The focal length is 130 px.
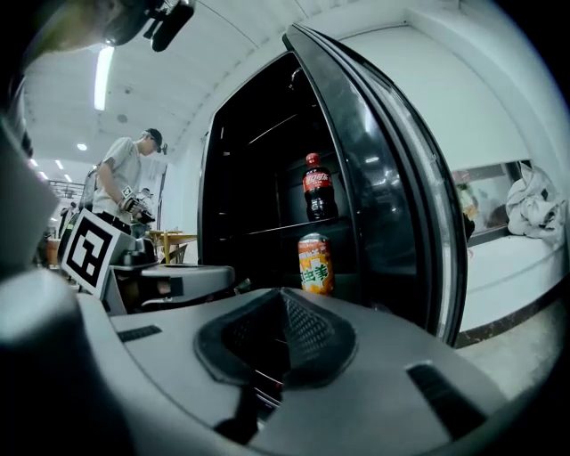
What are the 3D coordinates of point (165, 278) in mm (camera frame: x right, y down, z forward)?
(-102, 45, 88)

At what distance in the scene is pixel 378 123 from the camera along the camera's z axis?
0.060m

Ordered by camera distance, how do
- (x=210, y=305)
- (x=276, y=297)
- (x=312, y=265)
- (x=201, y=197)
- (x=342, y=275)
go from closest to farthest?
1. (x=210, y=305)
2. (x=276, y=297)
3. (x=312, y=265)
4. (x=201, y=197)
5. (x=342, y=275)

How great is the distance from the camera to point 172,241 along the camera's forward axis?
0.767 meters

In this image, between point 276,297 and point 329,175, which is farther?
point 329,175

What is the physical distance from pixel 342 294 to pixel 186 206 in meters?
2.303

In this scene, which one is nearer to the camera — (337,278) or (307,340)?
(307,340)

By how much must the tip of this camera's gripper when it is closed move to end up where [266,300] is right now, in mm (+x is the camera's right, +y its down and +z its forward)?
(-6, 1, -17)

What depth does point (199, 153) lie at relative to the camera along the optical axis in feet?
6.481

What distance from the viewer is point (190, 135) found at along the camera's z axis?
197.2cm

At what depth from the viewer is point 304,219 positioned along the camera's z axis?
1.628 feet

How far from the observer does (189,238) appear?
30.90 inches

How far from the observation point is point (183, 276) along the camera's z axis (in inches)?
3.77

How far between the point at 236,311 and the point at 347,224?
16.32 inches

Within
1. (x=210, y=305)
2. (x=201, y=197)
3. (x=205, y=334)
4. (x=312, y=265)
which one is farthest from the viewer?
(x=201, y=197)

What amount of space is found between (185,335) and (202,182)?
0.366 meters

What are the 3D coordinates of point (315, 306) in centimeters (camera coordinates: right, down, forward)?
(2.0, 5.1, 7.7)

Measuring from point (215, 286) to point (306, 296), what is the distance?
3.15 inches

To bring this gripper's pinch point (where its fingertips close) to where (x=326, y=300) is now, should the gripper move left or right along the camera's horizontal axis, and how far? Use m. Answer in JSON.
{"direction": "right", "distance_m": 0.036}

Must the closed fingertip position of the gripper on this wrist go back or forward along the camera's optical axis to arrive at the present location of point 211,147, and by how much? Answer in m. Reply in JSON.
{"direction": "forward", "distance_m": 0.230}

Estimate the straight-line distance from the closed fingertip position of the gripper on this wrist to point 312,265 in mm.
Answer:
147

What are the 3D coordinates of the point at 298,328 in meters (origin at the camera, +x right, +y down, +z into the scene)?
(0.010, 0.073, 0.082)

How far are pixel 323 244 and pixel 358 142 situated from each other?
0.622 feet

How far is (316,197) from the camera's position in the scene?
0.256m

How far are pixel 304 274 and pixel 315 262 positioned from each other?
0.036 m

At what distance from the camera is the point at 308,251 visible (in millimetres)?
246

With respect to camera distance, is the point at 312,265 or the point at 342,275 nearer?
the point at 312,265
